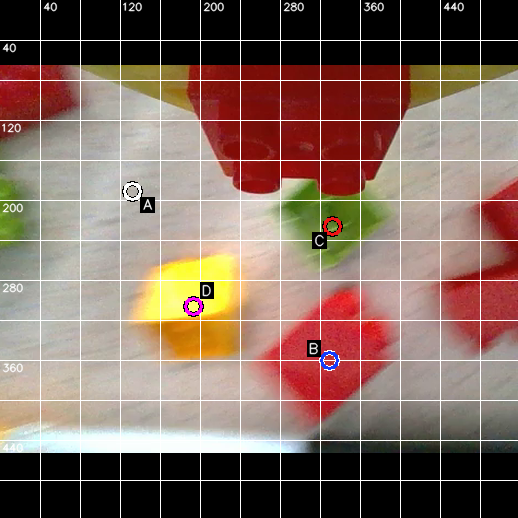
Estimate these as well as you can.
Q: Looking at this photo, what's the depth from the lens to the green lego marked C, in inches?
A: 6.4
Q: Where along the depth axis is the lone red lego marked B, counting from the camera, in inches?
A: 5.9
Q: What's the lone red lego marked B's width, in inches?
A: 1.6
